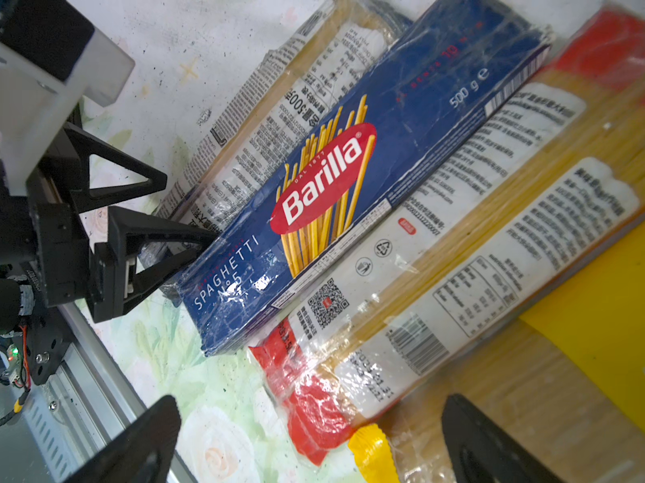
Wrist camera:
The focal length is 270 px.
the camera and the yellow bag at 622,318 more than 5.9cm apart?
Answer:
yes
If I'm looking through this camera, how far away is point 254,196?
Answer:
19.8cm
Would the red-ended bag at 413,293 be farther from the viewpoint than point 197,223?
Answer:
no
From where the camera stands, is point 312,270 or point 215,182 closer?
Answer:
point 312,270
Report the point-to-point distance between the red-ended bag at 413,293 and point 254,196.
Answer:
12.4cm
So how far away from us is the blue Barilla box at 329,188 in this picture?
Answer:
16.5cm
